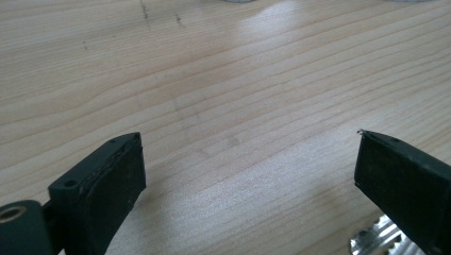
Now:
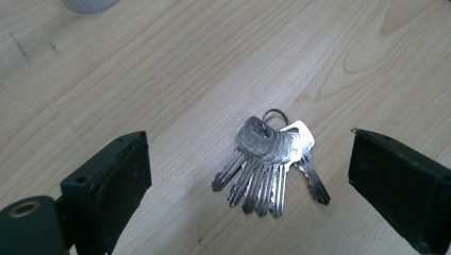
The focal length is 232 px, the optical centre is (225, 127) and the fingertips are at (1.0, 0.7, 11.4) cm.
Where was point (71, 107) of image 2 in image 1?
[180, 83]
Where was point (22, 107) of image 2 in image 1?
[125, 65]
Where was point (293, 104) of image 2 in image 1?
out of view
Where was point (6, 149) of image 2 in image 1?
[91, 103]
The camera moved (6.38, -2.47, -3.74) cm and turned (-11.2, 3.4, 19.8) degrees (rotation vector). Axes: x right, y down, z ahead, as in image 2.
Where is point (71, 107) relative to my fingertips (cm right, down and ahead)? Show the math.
Match in image 1: (180, 83)
Lens distortion: small
Corrected for the turn = (180, 83) rotated by (11.2, -3.4, -19.8) degrees = (142, 55)
Shift in x = 142 - 71 = 71 px
Pixels from centre = 142 - 225 = -83 px
Depth = (focal length · move right - pixels from centre · move ahead) / shift = (232 · 6.38 - (-83) · (-3.74)) / 71 = (1480.16 - 310.42) / 71 = 1169.74 / 71 = 16.5 cm
Right of the camera = (x - centre x) · depth / focal length = (71 - 225) · 16.5 / 232 = -11.0 cm
Down from the camera = (y - centre y) · depth / focal length = (107 - 127) · 16.5 / 232 = -1.4 cm
Offset = (right, down, depth) - fingertips = (-11.0, -1.4, 16.5) - (1.0, 0.7, 11.4) = (-12.0, -2.1, 5.1) cm
Between the fingers? no
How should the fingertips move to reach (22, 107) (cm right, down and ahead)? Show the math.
Match in image 1: (125, 65)
Lens distortion: small
Corrected for the turn = (125, 65) rotated by (11.2, -3.4, -19.8) degrees = (77, 56)
Shift in x = 77 - 22 = 55 px
Pixels from centre = 77 - 225 = -148 px
Depth = (focal length · move right - pixels from centre · move ahead) / shift = (232 · 6.38 - (-148) · (-3.74)) / 55 = (1480.16 - 553.52) / 55 = 926.64 / 55 = 16.8 cm
Right of the camera ≈ -14.9 cm
Down from the camera ≈ -1.5 cm
Offset = (right, down, depth) - fingertips = (-14.9, -1.5, 16.8) - (1.0, 0.7, 11.4) = (-15.9, -2.2, 5.4) cm
Between the fingers? no
